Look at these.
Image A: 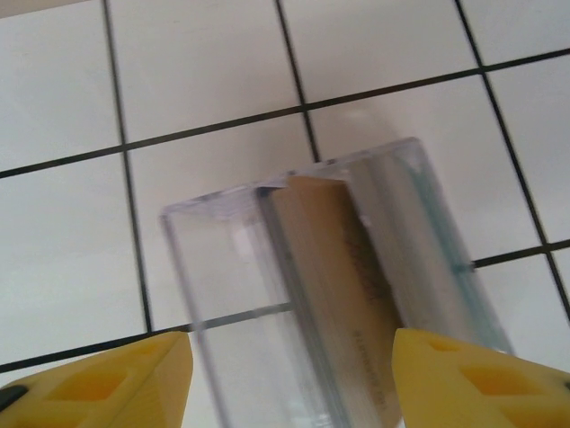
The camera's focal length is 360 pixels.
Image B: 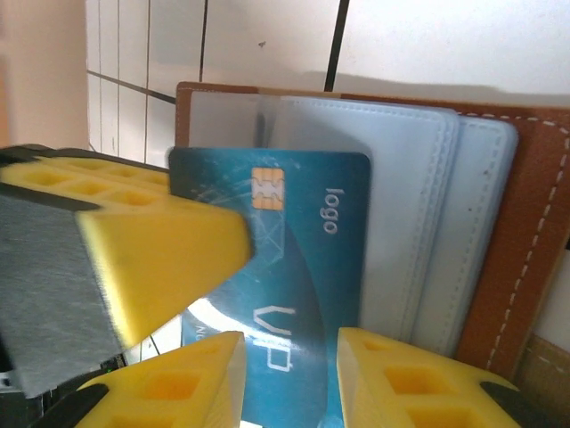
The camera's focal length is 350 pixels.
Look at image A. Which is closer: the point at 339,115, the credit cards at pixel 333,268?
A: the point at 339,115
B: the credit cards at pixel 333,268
B
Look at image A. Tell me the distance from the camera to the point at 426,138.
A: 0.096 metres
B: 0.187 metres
B
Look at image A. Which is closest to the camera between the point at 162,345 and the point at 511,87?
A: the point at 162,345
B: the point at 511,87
A
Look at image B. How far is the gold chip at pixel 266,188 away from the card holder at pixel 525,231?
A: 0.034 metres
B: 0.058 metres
B
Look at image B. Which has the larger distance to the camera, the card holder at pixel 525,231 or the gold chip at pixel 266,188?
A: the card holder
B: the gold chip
B
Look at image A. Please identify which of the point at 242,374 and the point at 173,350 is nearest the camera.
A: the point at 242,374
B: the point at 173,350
B
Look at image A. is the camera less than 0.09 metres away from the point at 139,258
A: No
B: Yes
A
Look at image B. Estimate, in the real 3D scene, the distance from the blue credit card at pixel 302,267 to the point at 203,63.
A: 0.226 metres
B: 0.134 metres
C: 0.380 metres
B
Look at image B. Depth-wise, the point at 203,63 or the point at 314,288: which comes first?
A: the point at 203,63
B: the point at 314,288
B
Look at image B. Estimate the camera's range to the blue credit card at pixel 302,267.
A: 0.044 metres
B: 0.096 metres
B
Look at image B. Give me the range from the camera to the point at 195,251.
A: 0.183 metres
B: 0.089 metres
B
